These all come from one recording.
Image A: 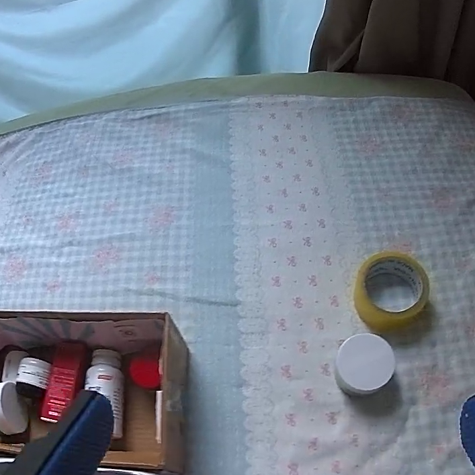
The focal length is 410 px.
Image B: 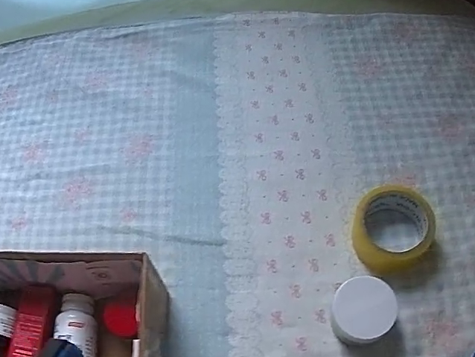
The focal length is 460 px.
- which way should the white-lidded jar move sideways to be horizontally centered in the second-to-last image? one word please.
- left
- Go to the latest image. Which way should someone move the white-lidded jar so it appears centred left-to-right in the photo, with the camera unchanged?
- left
